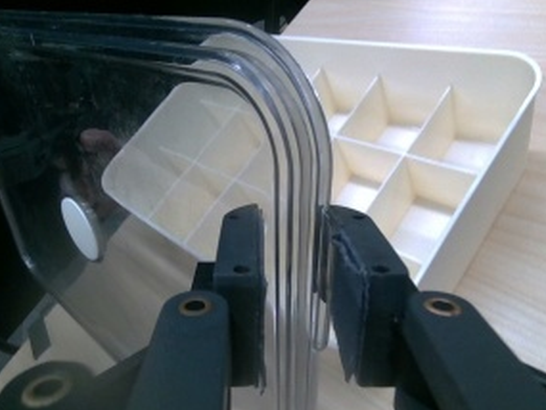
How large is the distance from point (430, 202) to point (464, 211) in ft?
0.292

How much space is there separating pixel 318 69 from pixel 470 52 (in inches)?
5.10

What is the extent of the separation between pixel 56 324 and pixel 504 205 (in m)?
0.406

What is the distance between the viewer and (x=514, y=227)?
0.266 metres

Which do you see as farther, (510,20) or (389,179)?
(510,20)

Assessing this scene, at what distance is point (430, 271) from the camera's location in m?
0.201

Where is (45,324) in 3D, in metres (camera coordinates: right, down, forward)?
(-0.232, 0.122, 0.410)

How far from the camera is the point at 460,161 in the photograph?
0.306 metres

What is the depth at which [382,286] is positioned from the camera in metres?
0.074

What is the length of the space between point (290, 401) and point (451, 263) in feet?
0.499

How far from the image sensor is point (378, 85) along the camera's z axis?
1.067 ft

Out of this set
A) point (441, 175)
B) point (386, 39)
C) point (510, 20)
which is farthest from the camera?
point (386, 39)

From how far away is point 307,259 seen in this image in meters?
0.100

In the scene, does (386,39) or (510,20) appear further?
(386,39)

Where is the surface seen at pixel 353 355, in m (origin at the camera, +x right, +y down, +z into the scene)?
(0.015, 0.028, 0.079)

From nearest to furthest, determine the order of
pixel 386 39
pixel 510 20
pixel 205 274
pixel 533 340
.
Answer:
pixel 205 274
pixel 533 340
pixel 510 20
pixel 386 39

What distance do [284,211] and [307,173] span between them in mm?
10

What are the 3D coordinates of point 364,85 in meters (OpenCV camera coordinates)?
(0.074, -0.097, 0.342)

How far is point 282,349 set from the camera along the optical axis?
101mm

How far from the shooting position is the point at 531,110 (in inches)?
9.19

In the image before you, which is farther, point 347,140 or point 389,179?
point 347,140

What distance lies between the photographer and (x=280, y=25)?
1.502 m

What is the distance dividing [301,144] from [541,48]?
0.332m
